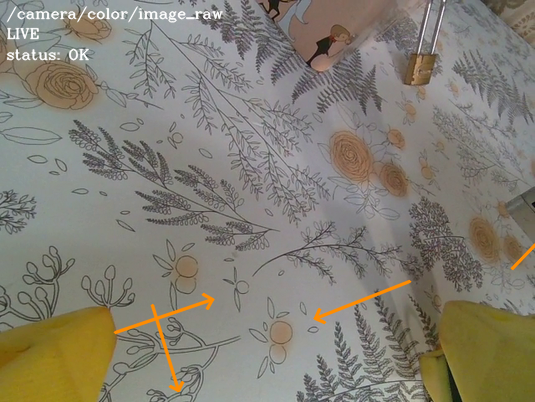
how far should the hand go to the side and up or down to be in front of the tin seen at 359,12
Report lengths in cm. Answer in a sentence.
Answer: The sideways and vertical offset from the gripper's axis to the tin seen at 359,12 is 5.2 cm to the right and 8.9 cm up.
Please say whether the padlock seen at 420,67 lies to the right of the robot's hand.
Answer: yes
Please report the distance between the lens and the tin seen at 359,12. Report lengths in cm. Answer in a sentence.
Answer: The distance from the camera to the tin seen at 359,12 is 19.6 cm.
